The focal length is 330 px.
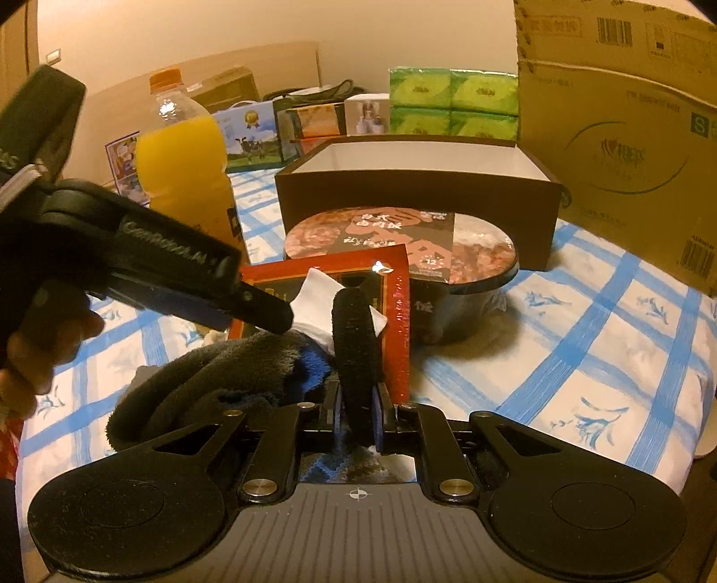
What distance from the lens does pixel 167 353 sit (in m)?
0.321

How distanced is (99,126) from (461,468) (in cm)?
188.3

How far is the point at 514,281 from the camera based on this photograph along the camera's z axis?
36.4cm

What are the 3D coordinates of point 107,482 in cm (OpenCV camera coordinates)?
(-5.0, 3.5, 4.7)

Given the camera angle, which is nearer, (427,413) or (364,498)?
(364,498)

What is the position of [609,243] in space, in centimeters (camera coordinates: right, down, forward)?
(39.3, -10.4, 40.8)

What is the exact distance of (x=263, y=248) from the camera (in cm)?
48.5

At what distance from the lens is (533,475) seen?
56mm

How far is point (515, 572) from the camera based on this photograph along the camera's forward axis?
0.034m

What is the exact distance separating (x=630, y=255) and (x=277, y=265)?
49.7 cm

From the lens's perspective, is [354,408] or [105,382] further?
[105,382]

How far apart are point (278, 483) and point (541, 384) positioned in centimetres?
25.9

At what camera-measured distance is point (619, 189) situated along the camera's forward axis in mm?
365

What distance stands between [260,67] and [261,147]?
107.9 centimetres

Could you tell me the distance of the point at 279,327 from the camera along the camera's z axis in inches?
6.63

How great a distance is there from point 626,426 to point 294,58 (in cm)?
210.8

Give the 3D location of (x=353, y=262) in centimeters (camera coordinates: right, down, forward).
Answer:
(-0.2, -3.4, 24.3)

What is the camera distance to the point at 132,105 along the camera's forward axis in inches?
44.74

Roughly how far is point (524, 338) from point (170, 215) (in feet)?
1.138

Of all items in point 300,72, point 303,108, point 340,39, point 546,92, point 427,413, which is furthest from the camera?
point 300,72

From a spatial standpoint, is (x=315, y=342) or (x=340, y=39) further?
(x=340, y=39)

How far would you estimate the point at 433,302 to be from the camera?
10.02 inches

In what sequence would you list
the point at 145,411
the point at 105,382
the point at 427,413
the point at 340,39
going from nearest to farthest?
the point at 427,413 < the point at 145,411 < the point at 105,382 < the point at 340,39
